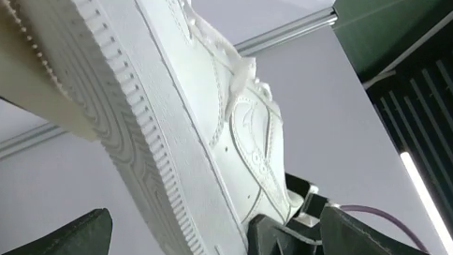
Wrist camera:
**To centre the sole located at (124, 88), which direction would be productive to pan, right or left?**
Left

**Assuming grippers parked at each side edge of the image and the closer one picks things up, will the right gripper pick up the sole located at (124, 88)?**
No

